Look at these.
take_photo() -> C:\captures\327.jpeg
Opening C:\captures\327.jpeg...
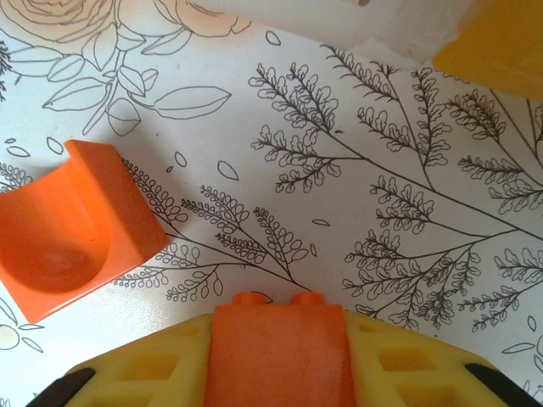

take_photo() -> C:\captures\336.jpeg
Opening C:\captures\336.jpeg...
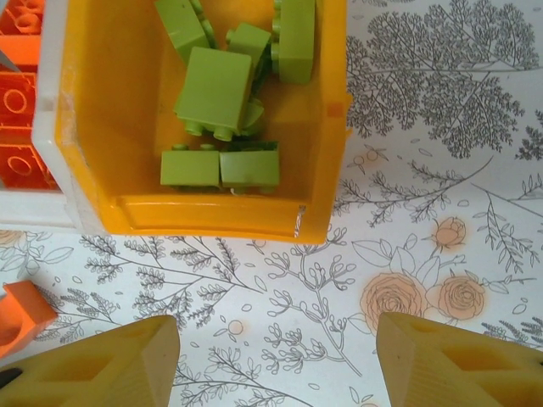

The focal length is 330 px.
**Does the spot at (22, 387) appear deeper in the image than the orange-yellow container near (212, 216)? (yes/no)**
no

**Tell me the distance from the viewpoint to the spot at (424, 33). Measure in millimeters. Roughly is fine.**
214 millimeters

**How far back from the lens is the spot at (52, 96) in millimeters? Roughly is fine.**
139 millimeters

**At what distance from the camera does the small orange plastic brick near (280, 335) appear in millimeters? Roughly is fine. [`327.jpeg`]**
78 millimeters

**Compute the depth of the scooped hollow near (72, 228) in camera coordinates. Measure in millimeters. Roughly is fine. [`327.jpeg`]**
85 millimeters

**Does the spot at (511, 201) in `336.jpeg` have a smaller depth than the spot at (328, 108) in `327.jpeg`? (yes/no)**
no

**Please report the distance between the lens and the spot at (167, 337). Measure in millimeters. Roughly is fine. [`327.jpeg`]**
76 millimeters

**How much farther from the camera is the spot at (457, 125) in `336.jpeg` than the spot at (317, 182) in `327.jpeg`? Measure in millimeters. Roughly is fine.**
117 millimeters

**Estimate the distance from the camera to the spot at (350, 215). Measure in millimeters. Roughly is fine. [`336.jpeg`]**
206 millimeters

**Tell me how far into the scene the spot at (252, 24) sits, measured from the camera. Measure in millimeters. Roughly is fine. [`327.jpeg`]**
86 millimeters

